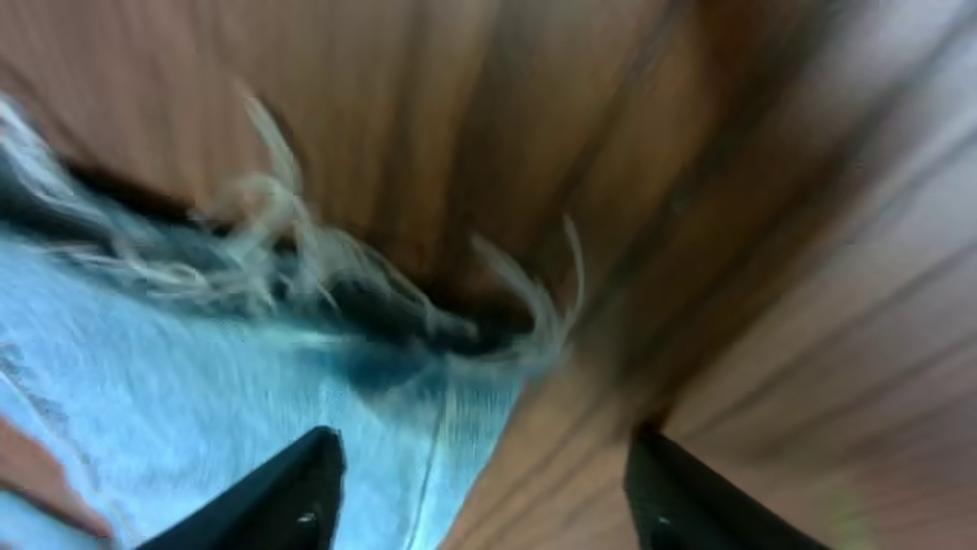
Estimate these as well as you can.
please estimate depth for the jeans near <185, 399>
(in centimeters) about 12 cm
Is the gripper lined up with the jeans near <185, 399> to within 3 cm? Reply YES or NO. NO
